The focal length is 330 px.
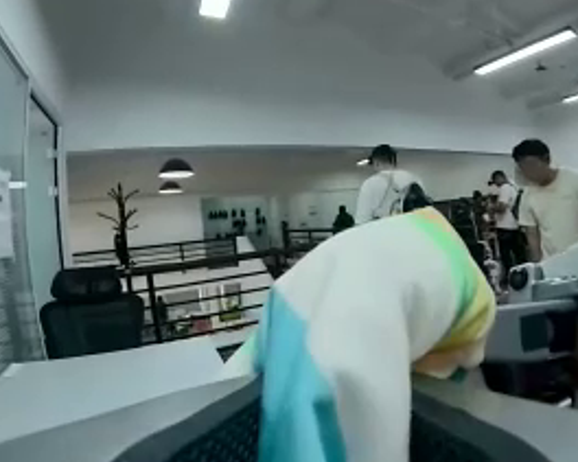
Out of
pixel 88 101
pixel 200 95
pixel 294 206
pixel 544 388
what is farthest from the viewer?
pixel 294 206

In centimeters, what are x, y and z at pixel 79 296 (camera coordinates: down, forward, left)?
(32.8, 148.0, 101.9)

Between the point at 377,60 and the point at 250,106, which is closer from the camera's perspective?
the point at 250,106

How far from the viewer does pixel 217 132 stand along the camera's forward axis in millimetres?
3280

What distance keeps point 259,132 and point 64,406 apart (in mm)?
3026

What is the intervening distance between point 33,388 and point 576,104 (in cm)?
777.7

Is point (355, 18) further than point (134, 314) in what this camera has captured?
Yes

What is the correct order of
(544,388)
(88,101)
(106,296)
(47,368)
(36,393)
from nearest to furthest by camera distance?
(544,388)
(36,393)
(47,368)
(106,296)
(88,101)

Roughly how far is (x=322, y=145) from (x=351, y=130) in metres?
0.467

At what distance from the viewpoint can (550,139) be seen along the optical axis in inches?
200.28

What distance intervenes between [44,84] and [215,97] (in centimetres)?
164.7

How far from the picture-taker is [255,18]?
10.872ft

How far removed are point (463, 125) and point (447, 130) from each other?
0.407 m

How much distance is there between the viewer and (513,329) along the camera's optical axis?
5.77 inches

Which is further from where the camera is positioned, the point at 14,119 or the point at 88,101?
the point at 88,101

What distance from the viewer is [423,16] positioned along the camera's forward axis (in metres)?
3.315

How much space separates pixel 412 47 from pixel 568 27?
2132 mm

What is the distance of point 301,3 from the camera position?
3.100 metres

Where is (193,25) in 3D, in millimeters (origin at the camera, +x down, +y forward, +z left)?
(-2152, 3073, 1035)

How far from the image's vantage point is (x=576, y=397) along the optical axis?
0.458 feet

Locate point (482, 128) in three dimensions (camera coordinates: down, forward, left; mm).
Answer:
(-1714, 4846, -3242)

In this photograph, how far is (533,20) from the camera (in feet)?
10.405

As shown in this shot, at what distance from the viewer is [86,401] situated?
39.68 inches
